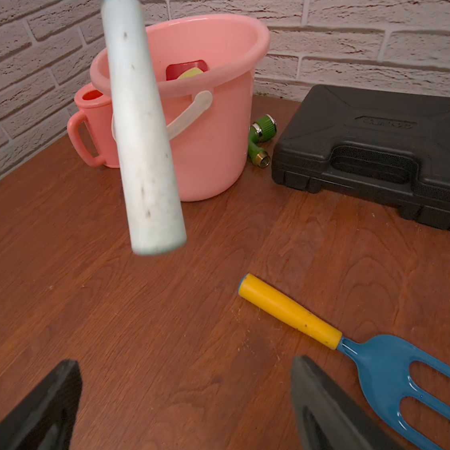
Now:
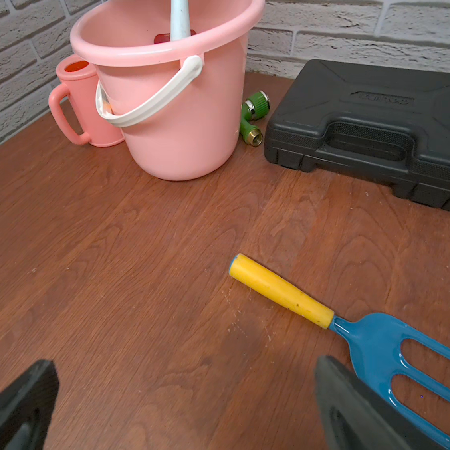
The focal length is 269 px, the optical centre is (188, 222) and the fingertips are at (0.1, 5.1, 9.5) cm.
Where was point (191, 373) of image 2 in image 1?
[202, 391]
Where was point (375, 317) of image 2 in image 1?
[383, 339]
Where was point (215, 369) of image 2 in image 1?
[225, 388]
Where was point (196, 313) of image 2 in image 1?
[207, 332]
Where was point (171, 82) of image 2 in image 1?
[183, 114]
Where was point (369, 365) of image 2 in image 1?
[377, 387]
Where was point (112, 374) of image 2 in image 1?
[125, 391]
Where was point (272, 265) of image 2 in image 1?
[280, 285]
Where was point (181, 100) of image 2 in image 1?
[192, 130]
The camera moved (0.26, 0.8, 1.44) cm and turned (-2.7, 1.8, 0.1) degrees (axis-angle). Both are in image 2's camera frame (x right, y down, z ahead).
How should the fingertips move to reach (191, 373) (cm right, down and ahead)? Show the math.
Same point in image 1: (202, 391)
Lens distortion: small
Corrected for the turn = (202, 391) rotated by (2.7, -1.8, -0.1) degrees = (194, 374)
Parallax in x = 194 - 191 = 3 px, too small to triangulate
Depth by eye ≈ 24.6 cm
Right of the camera ≈ 0.3 cm
Down from the camera ≈ 12.9 cm
Offset = (right, down, depth) - fingertips = (0.3, 12.9, 24.6) - (0.1, 5.1, 9.5) = (0.2, 7.8, 15.1) cm
Would the fingertips close on that exact spot? no
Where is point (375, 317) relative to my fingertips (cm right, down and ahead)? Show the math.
Same point in image 1: (383, 339)
Lens distortion: small
Corrected for the turn = (383, 339) rotated by (2.7, -1.8, -0.1) degrees = (367, 322)
Parallax in x = 367 - 375 = -8 px, too small to triangulate
Depth by eye ≈ 24.1 cm
Right of the camera ≈ 16.8 cm
Down from the camera ≈ 8.0 cm
Offset = (right, down, depth) - fingertips = (16.8, 8.0, 24.1) - (0.1, 5.1, 9.5) = (16.7, 2.9, 14.6) cm
Would the fingertips close on that exact spot? no
